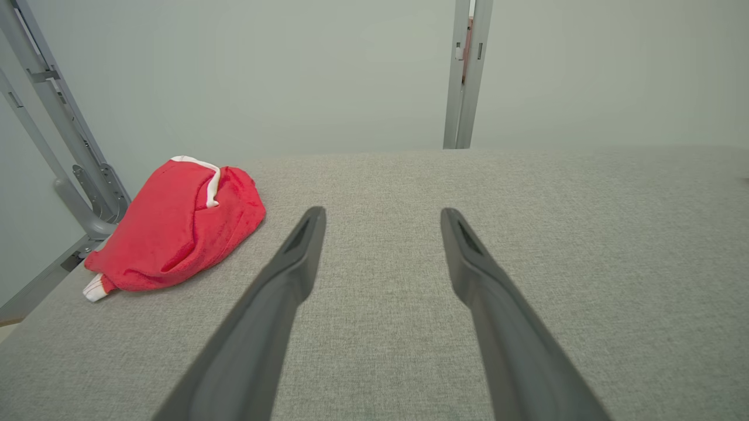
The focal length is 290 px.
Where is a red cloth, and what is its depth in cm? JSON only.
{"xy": [175, 235], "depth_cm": 25.2}
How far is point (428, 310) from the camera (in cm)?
21.6
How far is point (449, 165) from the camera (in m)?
0.413
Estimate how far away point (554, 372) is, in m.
0.054
